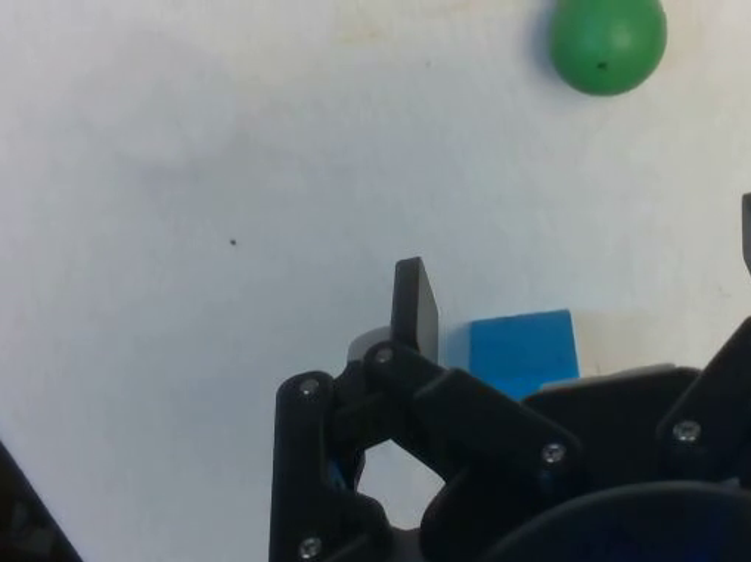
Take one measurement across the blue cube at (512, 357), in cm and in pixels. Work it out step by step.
Real size ~ 4.8 cm
Edge pixels: (470, 363), (574, 349)
Size in the image = sqrt((574 - 470)**2 + (363 - 349)**2) = 105 px
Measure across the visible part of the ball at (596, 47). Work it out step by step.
Real size ~ 4.2 cm
Edge pixels: (549, 47), (664, 47)
Size in the image = 664 - 549 = 115 px
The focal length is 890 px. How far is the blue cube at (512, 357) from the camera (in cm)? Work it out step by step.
Distance from the camera = focal length * real size / size in the image = 890 * 4.8 / 105 = 40.7 cm
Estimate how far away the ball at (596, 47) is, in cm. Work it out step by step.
Distance from the camera = focal length * real size / size in the image = 890 * 4.2 / 115 = 32.5 cm
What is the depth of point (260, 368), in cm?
46.0
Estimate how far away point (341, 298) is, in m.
0.43
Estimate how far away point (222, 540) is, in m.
0.54
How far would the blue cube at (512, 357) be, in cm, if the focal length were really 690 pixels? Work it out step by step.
Distance from the camera = focal length * real size / size in the image = 690 * 4.8 / 105 = 31.5 cm
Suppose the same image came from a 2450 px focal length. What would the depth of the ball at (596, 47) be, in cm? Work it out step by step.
Distance from the camera = focal length * real size / size in the image = 2450 * 4.2 / 115 = 89.5 cm
